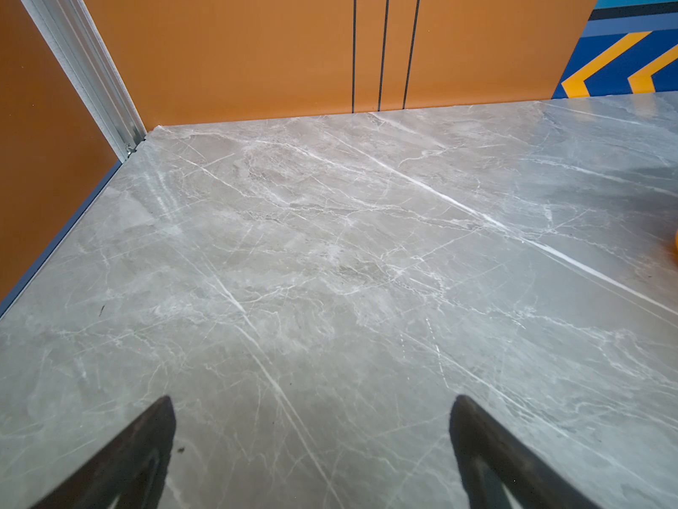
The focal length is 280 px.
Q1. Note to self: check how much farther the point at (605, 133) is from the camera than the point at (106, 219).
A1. 6.6 centimeters

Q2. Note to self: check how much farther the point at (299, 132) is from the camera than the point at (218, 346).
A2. 17.8 centimeters

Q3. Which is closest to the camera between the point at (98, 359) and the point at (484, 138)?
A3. The point at (98, 359)

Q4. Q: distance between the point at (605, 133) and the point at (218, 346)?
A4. 43.1 centimeters

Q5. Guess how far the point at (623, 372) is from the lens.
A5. 17.2 centimeters

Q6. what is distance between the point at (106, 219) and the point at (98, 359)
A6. 14.8 centimeters

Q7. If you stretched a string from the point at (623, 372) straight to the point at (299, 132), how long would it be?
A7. 34.7 centimeters

